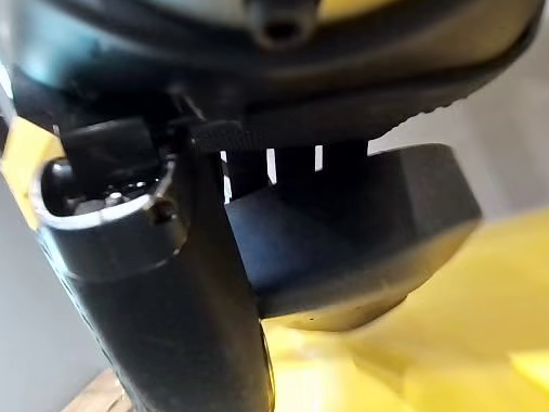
How far is the spot at pixel 316,143 from where the picture was taken?
Answer: 7.0 cm
What's the distance from my viewpoint to the spot at pixel 178,240?
Answer: 5.6 cm
Would you say the spot at pixel 416,195 or the spot at pixel 219,243 is farther from the camera?
Answer: The spot at pixel 416,195
Where along the depth axis is the spot at pixel 167,138, counting from the camera?
Answer: 5.9 cm
Please tell me the depth of the spot at pixel 198,347 as seen from the camera.
Answer: 6.6 cm
How far is the spot at pixel 198,347 from the spot at pixel 316,143?
Answer: 5.0 cm
Checking: how far is the spot at pixel 178,240 from the spot at pixel 199,399?
Answer: 4.3 cm
Less than 4 cm between the lens and the spot at pixel 199,399? Reply YES or NO.
Answer: NO
